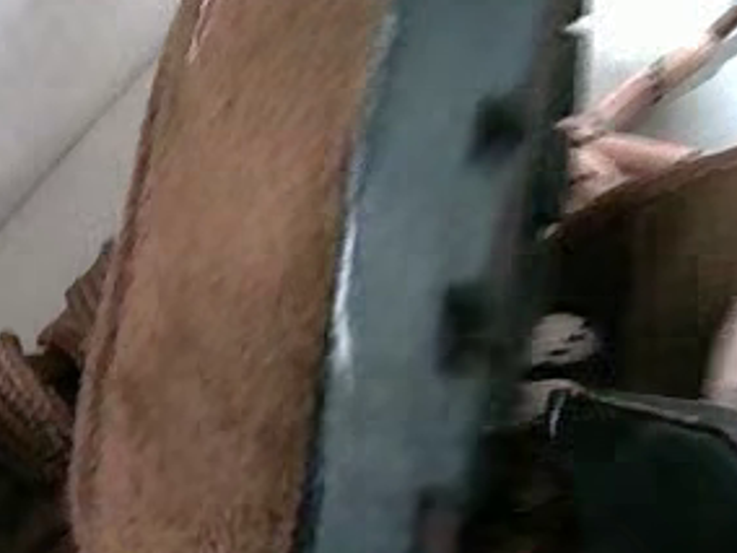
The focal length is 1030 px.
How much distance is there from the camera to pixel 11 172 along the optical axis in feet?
0.507

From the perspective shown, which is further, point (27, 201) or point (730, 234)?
point (27, 201)

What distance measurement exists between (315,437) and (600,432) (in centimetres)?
4.4

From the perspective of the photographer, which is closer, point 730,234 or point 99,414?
point 99,414

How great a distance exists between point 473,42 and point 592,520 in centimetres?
5.4

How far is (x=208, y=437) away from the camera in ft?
0.227

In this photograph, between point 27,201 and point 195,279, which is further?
point 27,201

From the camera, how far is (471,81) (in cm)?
6.4

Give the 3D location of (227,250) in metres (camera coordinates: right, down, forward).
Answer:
(-0.010, -0.002, 0.072)

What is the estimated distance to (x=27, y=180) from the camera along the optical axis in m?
0.153

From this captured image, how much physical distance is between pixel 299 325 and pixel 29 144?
10.5cm

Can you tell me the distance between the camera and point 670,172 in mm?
124

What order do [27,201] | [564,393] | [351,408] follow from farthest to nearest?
[27,201], [564,393], [351,408]

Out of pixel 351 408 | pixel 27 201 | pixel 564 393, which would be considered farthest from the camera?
pixel 27 201

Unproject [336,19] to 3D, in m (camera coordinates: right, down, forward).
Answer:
(-0.002, -0.016, 0.069)

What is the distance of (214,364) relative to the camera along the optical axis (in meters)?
0.070

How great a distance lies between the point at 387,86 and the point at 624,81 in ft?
0.354

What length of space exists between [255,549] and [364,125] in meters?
0.027

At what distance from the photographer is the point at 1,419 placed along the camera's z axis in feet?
0.364

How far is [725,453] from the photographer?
0.267ft

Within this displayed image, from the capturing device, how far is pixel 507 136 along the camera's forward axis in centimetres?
6.3

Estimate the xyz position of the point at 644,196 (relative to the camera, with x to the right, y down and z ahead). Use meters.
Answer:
(0.030, -0.009, 0.123)

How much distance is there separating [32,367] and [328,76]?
0.065 m
